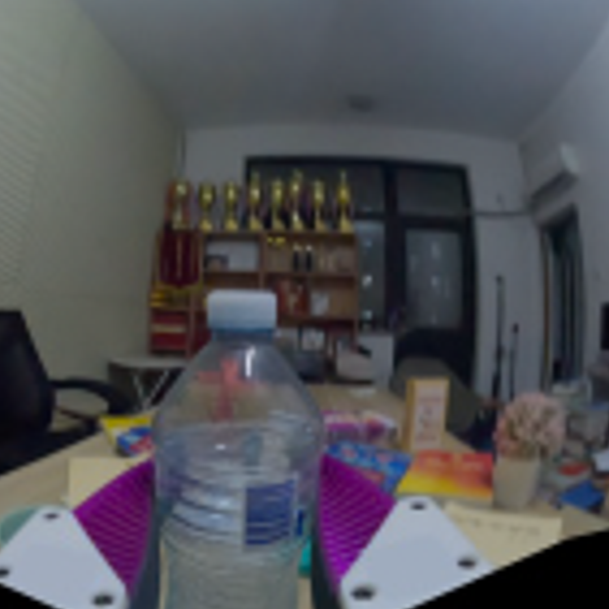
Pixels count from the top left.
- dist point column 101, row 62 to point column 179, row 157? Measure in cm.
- Looks like 149.3 cm.
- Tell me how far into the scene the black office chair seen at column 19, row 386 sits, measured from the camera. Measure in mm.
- 1204 mm, roughly.
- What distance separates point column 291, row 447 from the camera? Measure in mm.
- Close to 103 mm.
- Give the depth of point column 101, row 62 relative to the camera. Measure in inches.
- About 76.3 in from the camera.
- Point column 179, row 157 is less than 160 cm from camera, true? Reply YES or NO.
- NO
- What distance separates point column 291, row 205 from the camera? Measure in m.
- I'd estimate 3.295 m.
